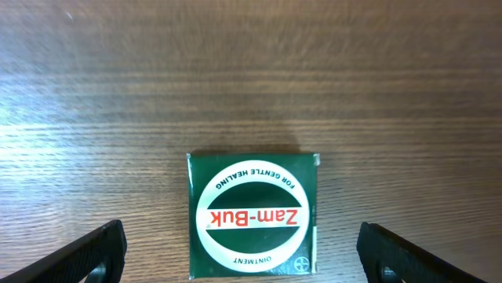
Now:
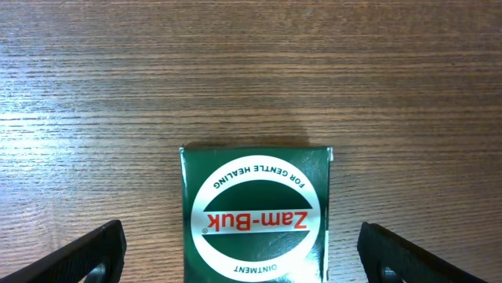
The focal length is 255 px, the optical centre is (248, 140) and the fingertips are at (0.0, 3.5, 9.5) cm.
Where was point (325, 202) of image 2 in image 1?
[313, 201]
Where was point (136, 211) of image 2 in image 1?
[145, 210]
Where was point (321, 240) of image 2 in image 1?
[310, 235]
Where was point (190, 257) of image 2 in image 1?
[196, 249]
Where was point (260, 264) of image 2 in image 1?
[257, 256]
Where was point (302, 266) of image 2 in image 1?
[293, 259]
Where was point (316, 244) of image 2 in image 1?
[305, 238]
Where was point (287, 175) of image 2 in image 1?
[279, 178]
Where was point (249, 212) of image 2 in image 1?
[247, 210]
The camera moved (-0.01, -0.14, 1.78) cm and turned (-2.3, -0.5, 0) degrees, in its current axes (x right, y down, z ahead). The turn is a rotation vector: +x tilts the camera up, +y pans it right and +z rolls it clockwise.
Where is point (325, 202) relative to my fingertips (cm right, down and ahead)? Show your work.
In image 1: (313, 201)
Lens distortion: small
Corrected for the turn = (313, 201) rotated by (2.3, 0.5, 0) degrees = (315, 190)
Shift in y = 190 - 202 = -12 px
Pixels from centre = 190 - 140 = 50 px
Depth = (focal length * move down - pixels from centre * move ahead) / shift = (255 * (-0.14) - 50 * 1.78) / (-12) = (-35.7 - 89) / (-12) = -124.7 / (-12) = 10.4 cm
Right of the camera = (x - centre x) * depth / focal length = (325 - 248) * 10.4 / 255 = 3.1 cm
Down from the camera = (y - centre y) * depth / focal length = (202 - 140) * 10.4 / 255 = 2.5 cm
From the fingertips = (right, down, depth) - fingertips = (3.1, 2.5, 10.4) - (0.0, 3.5, 9.5) = (3.1, -1.0, 0.9) cm
Between the fingers? maybe
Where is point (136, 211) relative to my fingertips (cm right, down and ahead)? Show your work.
In image 1: (145, 210)
Lens distortion: small
Corrected for the turn = (145, 210) rotated by (2.3, 0.5, 0) degrees = (149, 199)
Shift in x = 149 - 136 = 13 px
Pixels from centre = 149 - 248 = -99 px
Depth = (focal length * move right - pixels from centre * move ahead) / shift = (255 * (-0.01) - (-99) * 1.78) / 13 = (-2.55 - (-176.22)) / 13 = 173.67 / 13 = 13.4 cm
Right of the camera = (x - centre x) * depth / focal length = (136 - 248) * 13.4 / 255 = -5.9 cm
Down from the camera = (y - centre y) * depth / focal length = (211 - 140) * 13.4 / 255 = 3.7 cm
From the fingertips = (right, down, depth) - fingertips = (-5.9, 3.7, 13.4) - (0.0, 3.5, 9.5) = (-5.9, 0.2, 3.9) cm
Between the fingers? no
